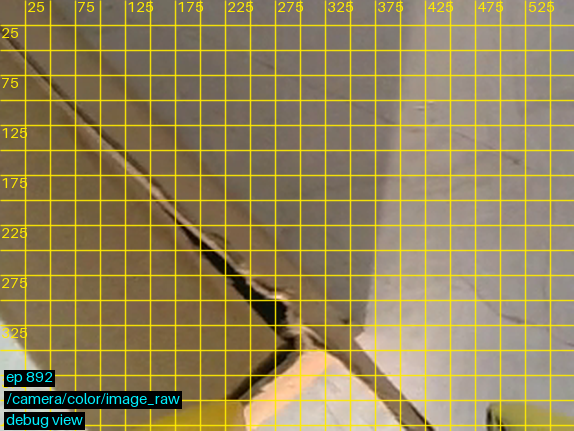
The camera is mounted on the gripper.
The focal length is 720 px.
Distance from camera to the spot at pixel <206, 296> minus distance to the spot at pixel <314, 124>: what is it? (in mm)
-126 millimetres

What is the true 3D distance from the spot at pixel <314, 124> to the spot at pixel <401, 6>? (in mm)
52 millimetres

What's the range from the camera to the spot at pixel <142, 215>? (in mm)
141 millimetres

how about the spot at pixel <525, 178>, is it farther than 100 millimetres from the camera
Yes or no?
yes

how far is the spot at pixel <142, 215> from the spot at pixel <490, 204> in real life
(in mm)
138 millimetres

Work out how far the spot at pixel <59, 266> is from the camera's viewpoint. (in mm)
142 millimetres

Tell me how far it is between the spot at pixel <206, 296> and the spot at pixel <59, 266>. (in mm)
29 millimetres

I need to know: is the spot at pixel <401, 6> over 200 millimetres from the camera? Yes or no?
yes

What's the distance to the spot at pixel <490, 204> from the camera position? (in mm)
240 millimetres

